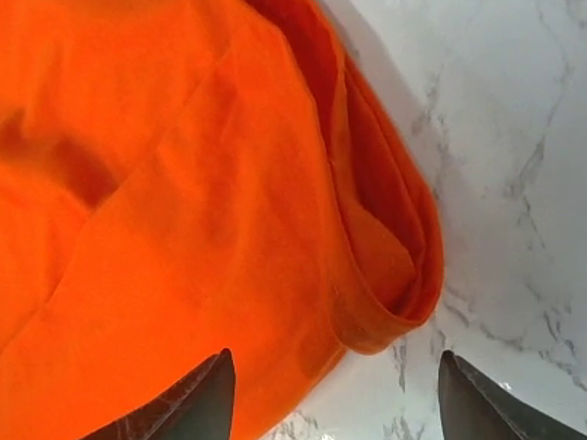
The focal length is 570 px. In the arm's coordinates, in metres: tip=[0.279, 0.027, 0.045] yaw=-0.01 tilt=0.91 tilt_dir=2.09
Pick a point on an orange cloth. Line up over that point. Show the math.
Orange cloth: pixel (146, 171)
Going straight down, the gripper lands at: (379, 350)
Error right in the image: about -0.100 m
Error up in the image: about 0.058 m
Image right, in the arm's axes = (cos(yaw), sin(yaw)) = (cos(-0.01), sin(-0.01)) = (1.000, -0.010)
Image up, in the arm's axes = (-sin(yaw), cos(yaw)) = (0.010, 1.000)
Move = error right * image right + error up * image up = -0.100 * (1.000, -0.010) + 0.058 * (0.010, 1.000) = (-0.099, 0.059) m
Target = tip + move = (0.279, 0.027) + (-0.099, 0.059) = (0.180, 0.086) m
Length of the move = sqrt((-0.099)^2 + 0.059^2) = 0.115 m
Lined up before moving (within 0.02 m)? 0.115 >= 0.02, so no
